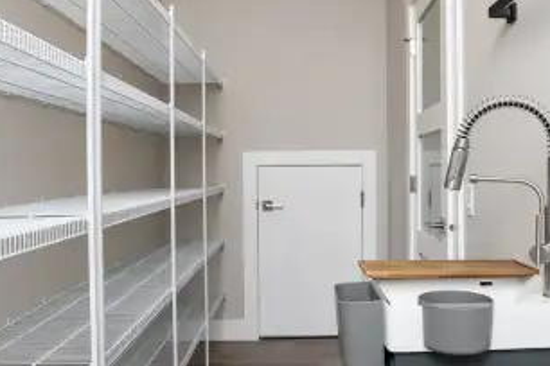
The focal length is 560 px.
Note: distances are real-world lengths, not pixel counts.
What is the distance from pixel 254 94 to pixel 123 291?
1871 mm

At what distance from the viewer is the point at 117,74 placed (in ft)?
8.63

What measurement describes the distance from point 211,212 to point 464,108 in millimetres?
2042

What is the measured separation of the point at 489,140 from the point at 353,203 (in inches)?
76.5

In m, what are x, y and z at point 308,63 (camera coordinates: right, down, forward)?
(0.22, -0.78, 3.62)

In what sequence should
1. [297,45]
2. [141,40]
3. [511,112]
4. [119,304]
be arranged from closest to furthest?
[511,112] → [119,304] → [141,40] → [297,45]

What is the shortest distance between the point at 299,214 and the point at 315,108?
70 centimetres

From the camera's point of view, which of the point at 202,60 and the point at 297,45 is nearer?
the point at 202,60

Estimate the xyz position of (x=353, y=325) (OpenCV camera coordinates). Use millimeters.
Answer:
(172, 309, 1206)

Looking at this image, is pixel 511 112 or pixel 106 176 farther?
pixel 106 176

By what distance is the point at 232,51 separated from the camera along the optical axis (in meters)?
3.64

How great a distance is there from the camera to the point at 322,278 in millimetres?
3675

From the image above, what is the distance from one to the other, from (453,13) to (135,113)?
4.13 feet

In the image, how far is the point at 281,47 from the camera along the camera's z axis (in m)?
3.63

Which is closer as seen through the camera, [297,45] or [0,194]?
[0,194]

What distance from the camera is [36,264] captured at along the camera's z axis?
6.18ft

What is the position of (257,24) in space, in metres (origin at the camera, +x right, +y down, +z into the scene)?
(-0.10, -1.04, 3.63)

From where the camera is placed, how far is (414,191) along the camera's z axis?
2764mm

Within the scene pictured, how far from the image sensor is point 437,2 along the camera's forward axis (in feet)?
7.55

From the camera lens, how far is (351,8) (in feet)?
11.9

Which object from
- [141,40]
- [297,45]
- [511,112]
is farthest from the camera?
[297,45]

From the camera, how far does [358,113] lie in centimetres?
362

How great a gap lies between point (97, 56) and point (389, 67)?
8.28 ft
